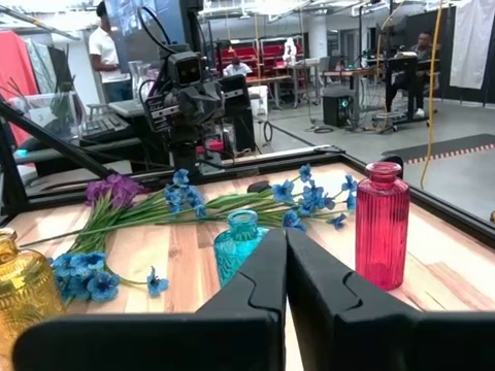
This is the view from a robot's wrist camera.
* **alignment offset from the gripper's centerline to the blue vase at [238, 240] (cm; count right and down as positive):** (-2.4, 9.8)
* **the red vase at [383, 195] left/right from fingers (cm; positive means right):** 11.8
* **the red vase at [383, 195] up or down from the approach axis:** down
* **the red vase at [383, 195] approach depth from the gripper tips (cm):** 21.1
